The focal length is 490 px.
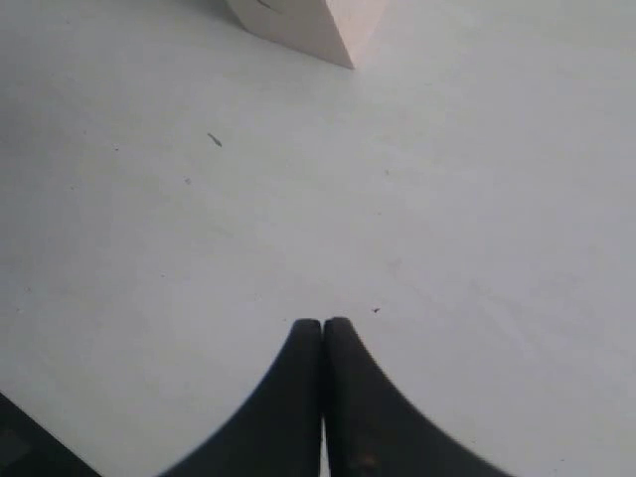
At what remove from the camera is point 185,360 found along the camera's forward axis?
309 mm

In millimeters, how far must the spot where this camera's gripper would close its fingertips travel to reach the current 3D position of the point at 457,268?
171

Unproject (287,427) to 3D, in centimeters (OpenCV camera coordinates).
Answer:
(-0.4, 3.1, 7.3)

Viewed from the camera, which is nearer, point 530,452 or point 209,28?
point 530,452

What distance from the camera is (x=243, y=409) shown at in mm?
79

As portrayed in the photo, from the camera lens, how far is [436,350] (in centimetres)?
26.9

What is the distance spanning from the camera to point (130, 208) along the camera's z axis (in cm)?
34.0

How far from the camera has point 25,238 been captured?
14.18 inches

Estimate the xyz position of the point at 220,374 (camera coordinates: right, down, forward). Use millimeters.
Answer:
(-59, 94, 301)

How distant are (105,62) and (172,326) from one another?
8.02 inches

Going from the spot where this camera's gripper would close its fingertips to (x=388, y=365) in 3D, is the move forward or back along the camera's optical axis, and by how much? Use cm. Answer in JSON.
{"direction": "forward", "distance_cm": 15.4}

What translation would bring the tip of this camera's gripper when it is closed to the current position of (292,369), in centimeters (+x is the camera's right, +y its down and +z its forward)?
(-0.6, -0.6, -2.9)

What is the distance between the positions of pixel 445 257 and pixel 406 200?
4.0 centimetres

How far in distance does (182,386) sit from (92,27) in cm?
27.4

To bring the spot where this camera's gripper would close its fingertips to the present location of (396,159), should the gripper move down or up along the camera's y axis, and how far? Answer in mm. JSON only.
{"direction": "up", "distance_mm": 70}

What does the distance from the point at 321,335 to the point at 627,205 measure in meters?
0.221

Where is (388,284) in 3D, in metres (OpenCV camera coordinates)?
(0.041, 0.037, 0.282)

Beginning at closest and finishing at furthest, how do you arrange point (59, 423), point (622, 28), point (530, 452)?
point (530, 452), point (622, 28), point (59, 423)

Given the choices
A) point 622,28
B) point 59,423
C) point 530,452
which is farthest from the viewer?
point 59,423

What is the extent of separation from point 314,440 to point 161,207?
0.285m

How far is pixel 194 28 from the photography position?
0.351m

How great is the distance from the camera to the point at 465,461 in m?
0.063

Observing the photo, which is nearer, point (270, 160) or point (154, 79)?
point (270, 160)

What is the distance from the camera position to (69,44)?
1.250 feet

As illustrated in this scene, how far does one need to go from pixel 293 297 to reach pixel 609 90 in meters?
0.210

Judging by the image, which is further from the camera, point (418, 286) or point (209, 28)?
point (209, 28)

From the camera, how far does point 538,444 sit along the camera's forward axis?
24.8 centimetres
